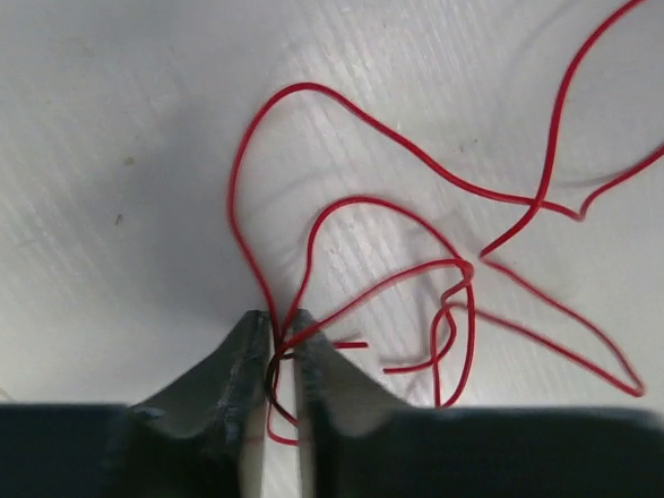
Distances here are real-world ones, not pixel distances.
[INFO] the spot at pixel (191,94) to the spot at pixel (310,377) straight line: 8 cm.
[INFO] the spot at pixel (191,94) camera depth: 12 cm.
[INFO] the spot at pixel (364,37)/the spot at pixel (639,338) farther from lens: The spot at pixel (639,338).
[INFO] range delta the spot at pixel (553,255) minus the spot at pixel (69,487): 12 cm.
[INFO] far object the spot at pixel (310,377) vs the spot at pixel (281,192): The spot at pixel (281,192).
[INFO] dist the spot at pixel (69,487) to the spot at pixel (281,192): 11 cm.
